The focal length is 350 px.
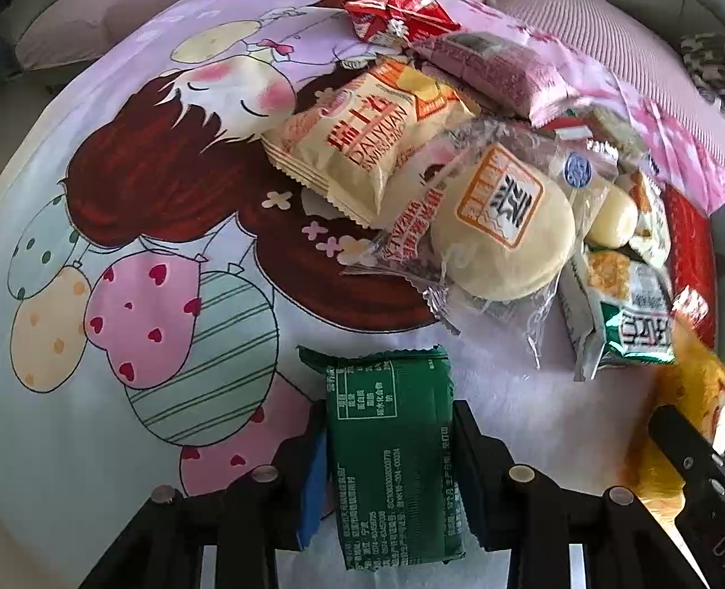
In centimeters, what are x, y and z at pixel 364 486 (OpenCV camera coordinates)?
(0.0, 5.9, 9.4)

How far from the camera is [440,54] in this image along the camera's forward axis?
0.593ft

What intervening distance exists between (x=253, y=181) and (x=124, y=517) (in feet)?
0.538

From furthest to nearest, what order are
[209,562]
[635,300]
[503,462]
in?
1. [635,300]
2. [209,562]
3. [503,462]

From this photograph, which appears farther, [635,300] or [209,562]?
[635,300]

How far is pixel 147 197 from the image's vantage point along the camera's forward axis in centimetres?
14.3

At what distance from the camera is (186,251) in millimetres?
137

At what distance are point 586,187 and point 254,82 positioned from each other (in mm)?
187

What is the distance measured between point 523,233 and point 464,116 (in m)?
0.093

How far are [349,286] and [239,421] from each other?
0.222ft

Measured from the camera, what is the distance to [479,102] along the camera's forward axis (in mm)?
187

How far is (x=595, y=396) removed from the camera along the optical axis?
0.420 feet

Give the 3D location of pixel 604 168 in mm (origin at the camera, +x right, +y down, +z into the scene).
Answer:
(102, -57, 114)

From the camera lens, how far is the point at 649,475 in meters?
0.102

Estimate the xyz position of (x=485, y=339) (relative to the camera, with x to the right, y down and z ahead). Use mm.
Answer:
(50, 18, 134)

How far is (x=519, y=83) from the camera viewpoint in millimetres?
150

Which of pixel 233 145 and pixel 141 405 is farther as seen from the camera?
pixel 233 145

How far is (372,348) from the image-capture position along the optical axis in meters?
0.129

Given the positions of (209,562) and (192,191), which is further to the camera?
(192,191)

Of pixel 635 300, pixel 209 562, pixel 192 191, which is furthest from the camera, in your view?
pixel 192 191

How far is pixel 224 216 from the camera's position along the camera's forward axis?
5.71 inches

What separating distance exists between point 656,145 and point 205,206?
0.356 meters

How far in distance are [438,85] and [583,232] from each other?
99 millimetres
